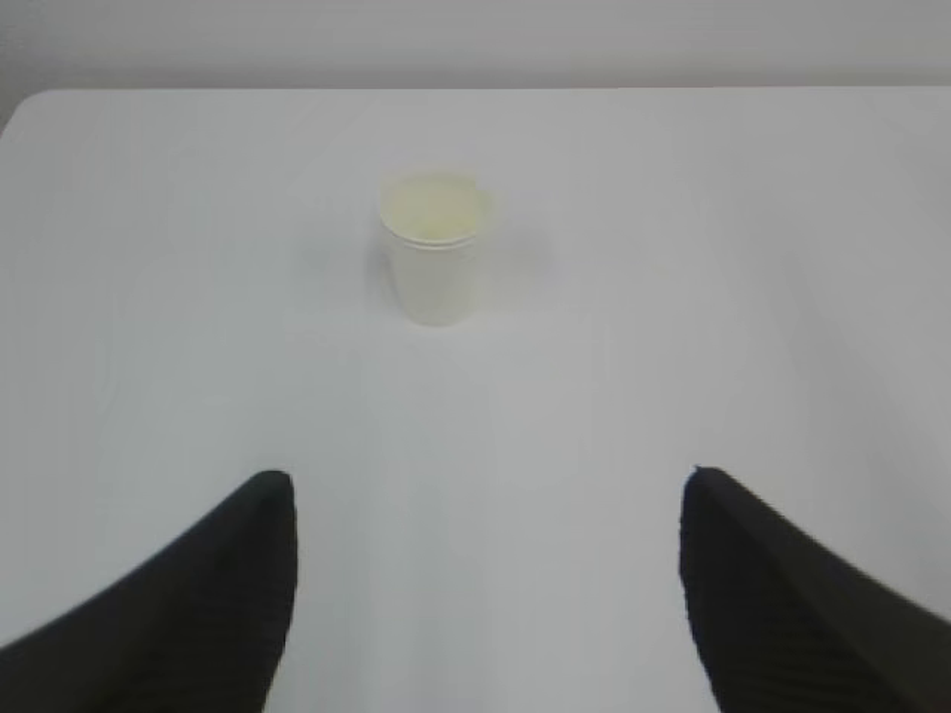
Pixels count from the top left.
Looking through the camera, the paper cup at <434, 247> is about forty-three centimetres away.
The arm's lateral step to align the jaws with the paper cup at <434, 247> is three centimetres to the left.
